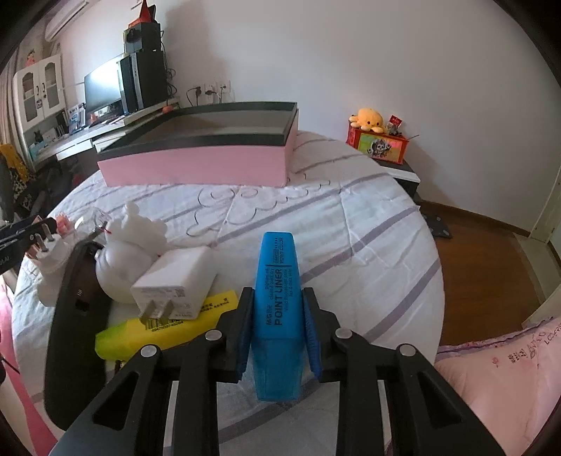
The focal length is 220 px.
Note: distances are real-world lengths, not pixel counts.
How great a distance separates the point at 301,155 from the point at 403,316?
9.41 inches

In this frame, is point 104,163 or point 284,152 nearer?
point 284,152

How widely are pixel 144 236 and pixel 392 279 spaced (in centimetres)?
17.6

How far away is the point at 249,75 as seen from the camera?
3.223ft

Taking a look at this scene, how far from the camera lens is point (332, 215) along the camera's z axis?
0.615 ft

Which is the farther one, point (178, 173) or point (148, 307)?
point (178, 173)

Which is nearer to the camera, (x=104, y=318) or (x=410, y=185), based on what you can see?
(x=104, y=318)

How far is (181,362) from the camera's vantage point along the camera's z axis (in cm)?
6.5

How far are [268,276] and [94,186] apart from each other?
34.7 centimetres

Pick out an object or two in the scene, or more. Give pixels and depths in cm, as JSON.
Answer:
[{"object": "blue highlighter", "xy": [277, 305], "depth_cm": 10.2}, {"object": "yellow highlighter", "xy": [164, 326], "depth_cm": 10.3}, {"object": "pink box", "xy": [196, 163], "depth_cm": 21.8}, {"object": "white charger", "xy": [175, 280], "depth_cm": 10.2}]

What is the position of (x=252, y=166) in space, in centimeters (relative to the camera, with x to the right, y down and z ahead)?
(-2.4, -7.6, 21.3)

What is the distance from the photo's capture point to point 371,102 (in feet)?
3.238

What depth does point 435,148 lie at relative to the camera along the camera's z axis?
106.8cm

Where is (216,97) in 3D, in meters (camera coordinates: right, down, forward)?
(-0.368, -0.882, 1.087)

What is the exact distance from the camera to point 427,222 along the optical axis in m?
1.263

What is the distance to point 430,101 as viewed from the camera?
2.842 ft

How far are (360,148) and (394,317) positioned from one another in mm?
1124

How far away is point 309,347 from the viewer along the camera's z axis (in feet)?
0.278
